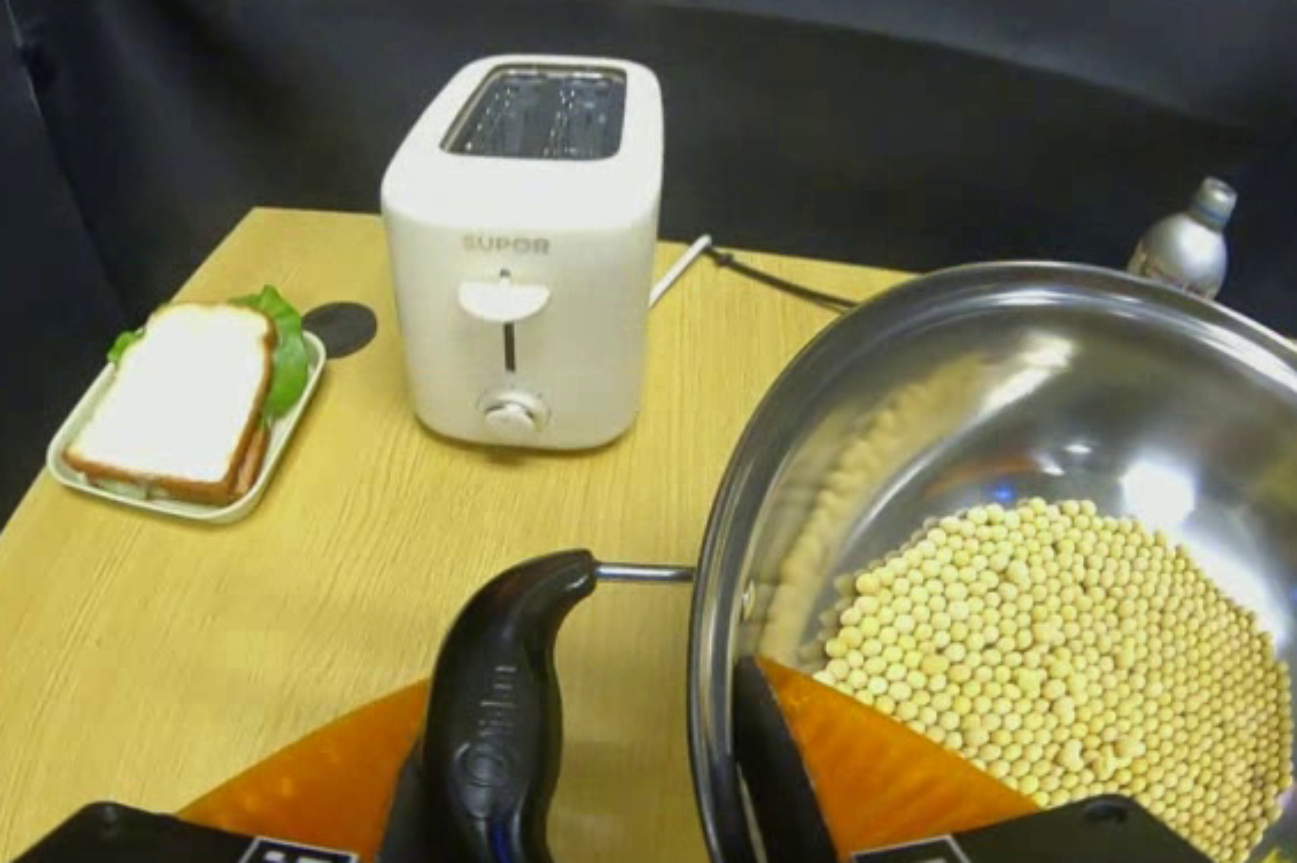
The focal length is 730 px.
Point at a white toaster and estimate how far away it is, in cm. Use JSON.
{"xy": [522, 253], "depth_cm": 28.2}
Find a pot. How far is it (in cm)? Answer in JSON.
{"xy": [1114, 540], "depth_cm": 21.3}
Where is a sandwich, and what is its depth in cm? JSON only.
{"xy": [184, 402], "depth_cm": 32.2}
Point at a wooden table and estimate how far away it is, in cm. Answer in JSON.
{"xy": [196, 655], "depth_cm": 25.8}
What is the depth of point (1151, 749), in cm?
15.3
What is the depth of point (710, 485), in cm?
37.3
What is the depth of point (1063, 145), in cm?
54.9
